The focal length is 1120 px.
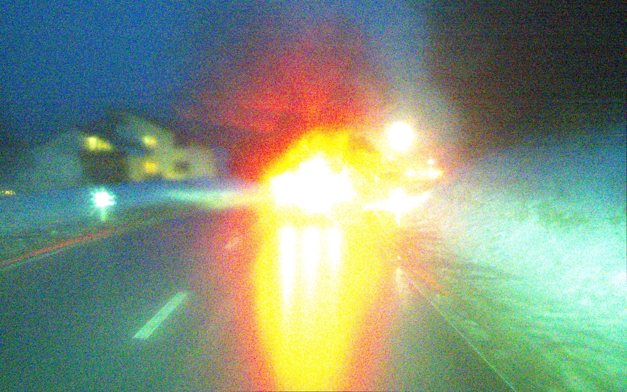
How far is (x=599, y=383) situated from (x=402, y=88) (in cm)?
2381

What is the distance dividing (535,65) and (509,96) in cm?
572

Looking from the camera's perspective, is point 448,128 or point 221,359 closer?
point 221,359

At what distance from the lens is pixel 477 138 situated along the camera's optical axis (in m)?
31.0

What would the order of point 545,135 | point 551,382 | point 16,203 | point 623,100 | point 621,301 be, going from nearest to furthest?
1. point 551,382
2. point 621,301
3. point 623,100
4. point 545,135
5. point 16,203

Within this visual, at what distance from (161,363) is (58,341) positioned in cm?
119

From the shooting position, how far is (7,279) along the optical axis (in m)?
16.0

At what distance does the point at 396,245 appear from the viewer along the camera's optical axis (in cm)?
3126

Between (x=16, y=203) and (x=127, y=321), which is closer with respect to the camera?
(x=127, y=321)

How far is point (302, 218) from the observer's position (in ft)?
107

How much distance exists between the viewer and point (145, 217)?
32562 mm

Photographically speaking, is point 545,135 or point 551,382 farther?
point 545,135

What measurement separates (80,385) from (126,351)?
1.48 m

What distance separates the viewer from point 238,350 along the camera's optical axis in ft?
30.9

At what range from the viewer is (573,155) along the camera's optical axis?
901 inches

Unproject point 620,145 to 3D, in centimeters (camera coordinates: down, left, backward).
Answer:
(-78, -525, -1898)

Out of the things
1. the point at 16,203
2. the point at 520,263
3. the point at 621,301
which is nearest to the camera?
the point at 621,301

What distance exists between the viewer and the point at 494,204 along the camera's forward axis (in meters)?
25.7

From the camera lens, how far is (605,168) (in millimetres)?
17515

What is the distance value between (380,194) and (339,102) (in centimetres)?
281

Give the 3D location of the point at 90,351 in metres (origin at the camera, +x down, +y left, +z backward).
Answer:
(1.35, 1.89, -9.55)

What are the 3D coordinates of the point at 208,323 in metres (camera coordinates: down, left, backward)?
(1.34, 1.06, -11.48)

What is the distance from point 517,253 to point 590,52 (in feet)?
37.9
